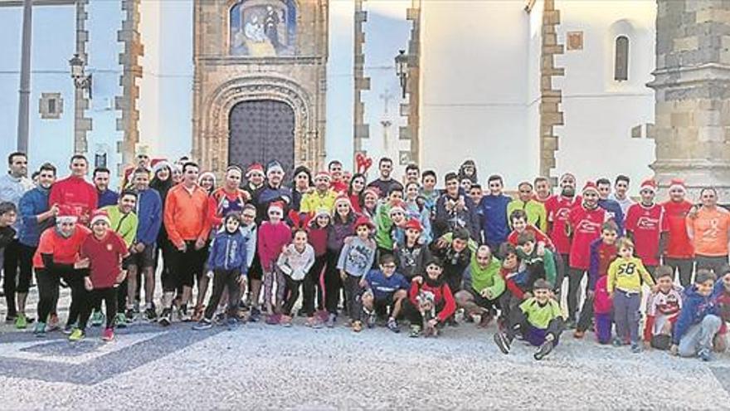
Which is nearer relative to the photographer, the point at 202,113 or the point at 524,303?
the point at 524,303

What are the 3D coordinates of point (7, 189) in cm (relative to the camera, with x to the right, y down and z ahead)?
(-320, -14, 741)

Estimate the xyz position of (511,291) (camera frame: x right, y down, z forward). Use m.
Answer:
(1.22, 0.71, 6.90)

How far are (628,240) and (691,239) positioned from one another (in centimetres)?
75

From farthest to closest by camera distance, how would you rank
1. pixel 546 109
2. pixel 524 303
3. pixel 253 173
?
pixel 546 109 > pixel 253 173 > pixel 524 303

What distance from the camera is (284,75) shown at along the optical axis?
16.2 m

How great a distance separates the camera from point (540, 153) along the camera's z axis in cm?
1451

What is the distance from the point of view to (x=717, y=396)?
5160 millimetres

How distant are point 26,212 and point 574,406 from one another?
483 cm

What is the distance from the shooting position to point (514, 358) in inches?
243

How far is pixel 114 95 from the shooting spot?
15.5m

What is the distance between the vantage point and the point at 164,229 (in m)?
7.45

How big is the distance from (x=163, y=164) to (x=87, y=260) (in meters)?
1.48

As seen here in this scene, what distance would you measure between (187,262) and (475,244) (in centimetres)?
263

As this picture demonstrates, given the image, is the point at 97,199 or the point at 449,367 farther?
the point at 97,199

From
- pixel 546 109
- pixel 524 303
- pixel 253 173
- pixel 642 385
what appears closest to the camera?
pixel 642 385

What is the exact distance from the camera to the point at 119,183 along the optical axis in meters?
15.3

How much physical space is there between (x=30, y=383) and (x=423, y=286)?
3.32 m

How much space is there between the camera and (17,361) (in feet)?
19.0

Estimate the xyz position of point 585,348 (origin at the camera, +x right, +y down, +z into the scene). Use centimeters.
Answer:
(176, 114, 663)

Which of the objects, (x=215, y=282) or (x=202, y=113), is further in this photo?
(x=202, y=113)

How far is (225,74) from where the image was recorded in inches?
639

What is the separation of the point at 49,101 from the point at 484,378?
1293 cm
